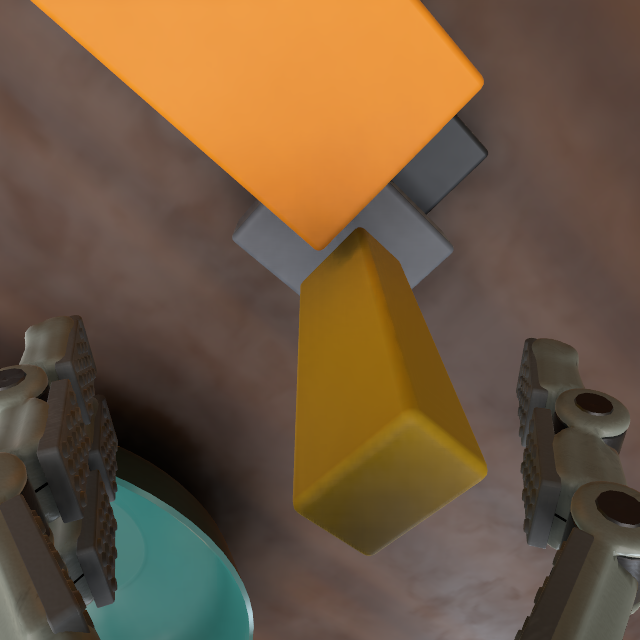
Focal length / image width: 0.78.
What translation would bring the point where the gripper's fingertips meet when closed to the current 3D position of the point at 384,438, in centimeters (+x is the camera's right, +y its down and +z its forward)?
(1.2, 0.1, -7.4)

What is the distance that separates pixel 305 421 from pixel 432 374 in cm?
2.4

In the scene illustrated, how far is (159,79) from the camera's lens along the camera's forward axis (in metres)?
0.11

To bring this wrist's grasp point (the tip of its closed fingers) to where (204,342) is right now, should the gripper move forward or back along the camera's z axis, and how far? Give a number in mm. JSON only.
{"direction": "forward", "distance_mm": 79}

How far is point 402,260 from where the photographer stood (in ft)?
0.58

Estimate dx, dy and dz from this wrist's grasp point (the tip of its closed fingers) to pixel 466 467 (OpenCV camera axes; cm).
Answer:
(2.4, 0.6, -7.2)

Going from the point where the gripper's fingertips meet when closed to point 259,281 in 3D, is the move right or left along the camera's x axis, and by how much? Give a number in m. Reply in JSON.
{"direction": "left", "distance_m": 0.022}

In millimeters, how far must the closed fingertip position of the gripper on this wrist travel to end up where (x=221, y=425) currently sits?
116

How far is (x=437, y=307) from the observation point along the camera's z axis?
8.59 inches

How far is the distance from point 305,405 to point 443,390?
26 mm

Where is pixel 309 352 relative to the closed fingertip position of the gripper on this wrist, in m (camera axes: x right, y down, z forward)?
(0.000, -0.008, -0.035)

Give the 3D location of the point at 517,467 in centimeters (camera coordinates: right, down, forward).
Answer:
(10.2, 7.6, 26.3)

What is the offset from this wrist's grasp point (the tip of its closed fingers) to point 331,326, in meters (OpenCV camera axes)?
(0.005, -0.014, -0.035)

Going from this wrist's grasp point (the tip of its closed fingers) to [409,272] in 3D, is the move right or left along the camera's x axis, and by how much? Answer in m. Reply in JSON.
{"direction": "right", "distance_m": 0.034}

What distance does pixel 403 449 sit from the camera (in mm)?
71

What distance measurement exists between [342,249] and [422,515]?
0.261 feet

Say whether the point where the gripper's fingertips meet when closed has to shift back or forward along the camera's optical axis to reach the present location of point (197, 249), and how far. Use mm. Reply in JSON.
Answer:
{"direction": "forward", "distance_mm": 59}

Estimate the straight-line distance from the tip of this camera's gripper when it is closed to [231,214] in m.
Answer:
0.08

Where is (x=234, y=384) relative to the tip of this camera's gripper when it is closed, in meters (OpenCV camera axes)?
(-0.037, 0.014, 0.090)

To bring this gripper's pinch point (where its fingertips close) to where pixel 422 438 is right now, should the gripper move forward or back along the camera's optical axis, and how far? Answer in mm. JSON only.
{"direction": "back", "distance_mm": 75}
